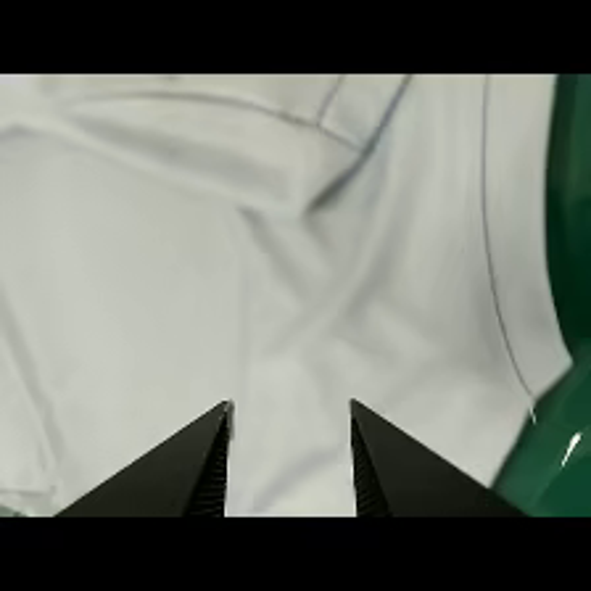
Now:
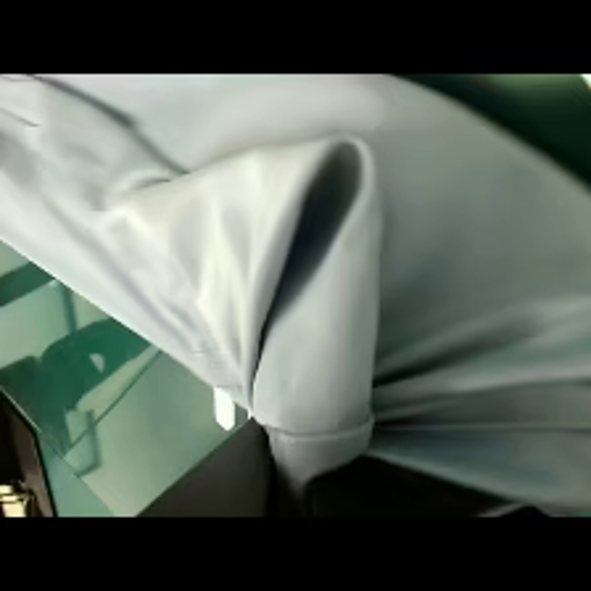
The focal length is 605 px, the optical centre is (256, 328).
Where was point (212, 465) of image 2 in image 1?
on the gripper
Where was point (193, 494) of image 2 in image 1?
on the gripper
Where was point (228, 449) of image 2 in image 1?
on the gripper
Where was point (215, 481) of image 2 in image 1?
on the gripper
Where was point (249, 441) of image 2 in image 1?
on the gripper
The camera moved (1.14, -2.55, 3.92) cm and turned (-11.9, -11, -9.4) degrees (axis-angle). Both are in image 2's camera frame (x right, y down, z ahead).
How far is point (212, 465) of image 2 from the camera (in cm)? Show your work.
Same point in image 1: it moves with the camera, so can't triangulate
Depth ≈ 12.3 cm
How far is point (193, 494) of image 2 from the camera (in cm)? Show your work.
Same point in image 1: it moves with the camera, so can't triangulate
Depth ≈ 11.1 cm
